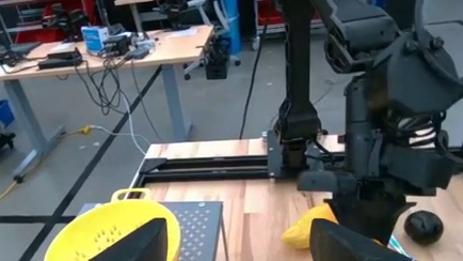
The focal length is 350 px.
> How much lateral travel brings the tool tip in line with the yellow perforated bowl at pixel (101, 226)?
Probably 5.9 inches left.
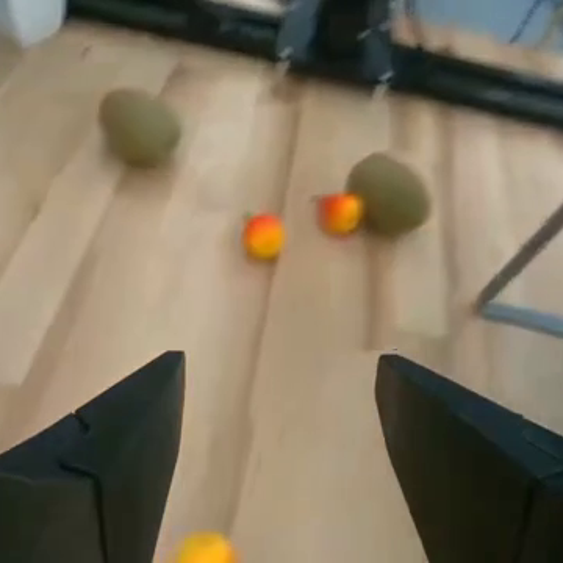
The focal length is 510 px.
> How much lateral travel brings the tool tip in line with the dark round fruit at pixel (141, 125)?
Probably 3.7 inches left.
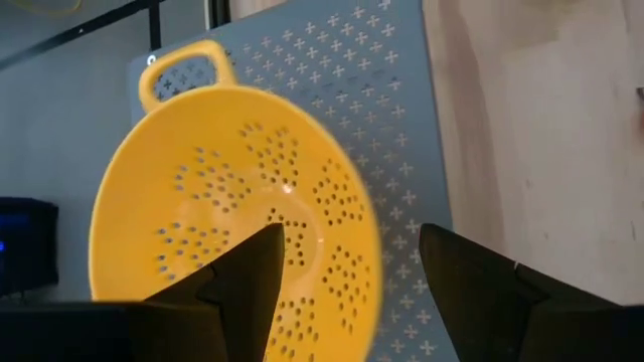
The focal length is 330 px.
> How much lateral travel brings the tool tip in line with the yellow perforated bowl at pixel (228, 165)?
Probably 2.6 inches left.
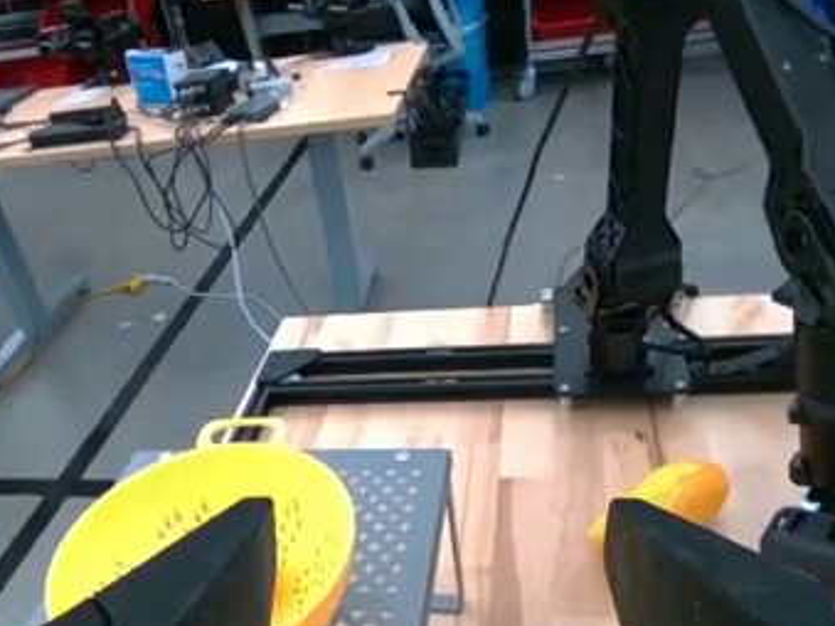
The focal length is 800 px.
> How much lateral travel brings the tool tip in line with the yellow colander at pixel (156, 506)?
Probably 5.2 inches left.
